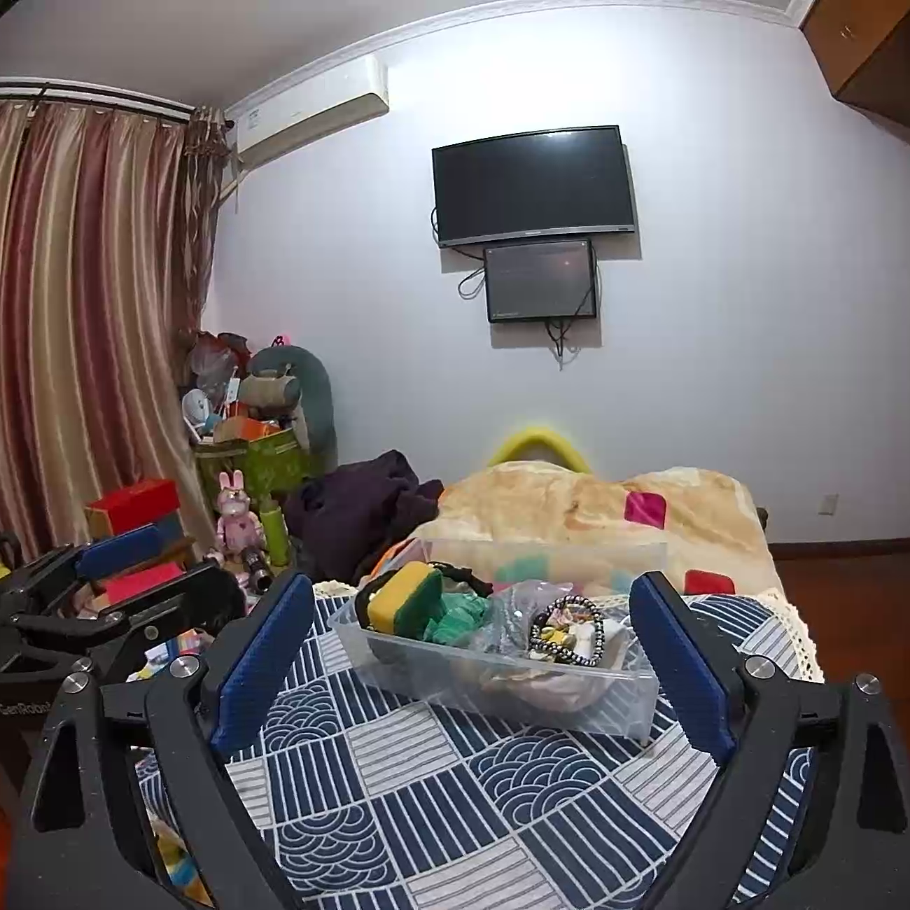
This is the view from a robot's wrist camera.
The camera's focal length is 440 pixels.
Is it false that the TV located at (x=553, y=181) is smaller than the sponge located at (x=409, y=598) in real life?
=> Yes
Which would leave more of the scene visible when the robot holds it up to its camera, the TV or the sponge?
=> The sponge
Rotating the picture 90 degrees counterclockwise, which would sit farther right, the sponge or the TV?
=> The sponge
Placing cropped thumbnails of the sponge and the TV side by side in their original left-to-right order, which would be at the right end, the sponge or the TV?
=> The TV
When pixel columns are numbered from the left, which object has the smaller column index, the sponge or the TV?
=> The sponge
